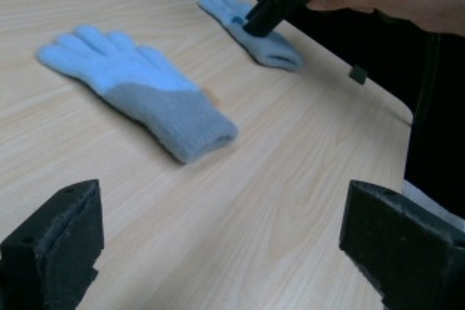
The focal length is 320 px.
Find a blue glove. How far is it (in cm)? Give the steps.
Position in the image: (128, 71)
Edge pixels: (67, 34), (224, 144)
Size in the image = √((224 − 67)² + (144 − 34)²) = 192 px
Real size ≈ 13.3 cm
Distance = focal length × real size ÷ size in the image = 320 × 13.3 ÷ 192 = 22.2 cm
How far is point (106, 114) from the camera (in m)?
0.19
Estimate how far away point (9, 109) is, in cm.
16.8
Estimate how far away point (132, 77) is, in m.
0.21
